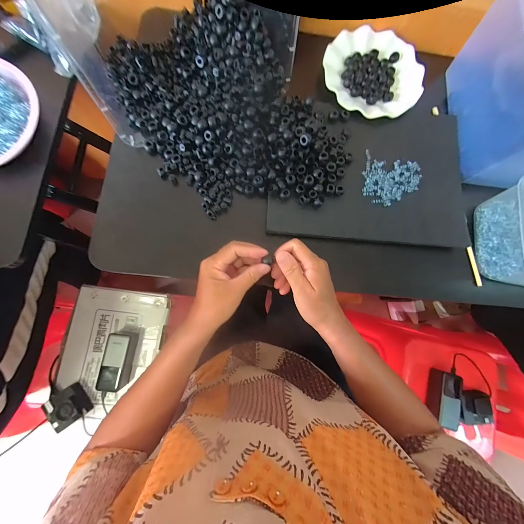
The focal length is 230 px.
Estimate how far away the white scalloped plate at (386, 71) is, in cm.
42.4
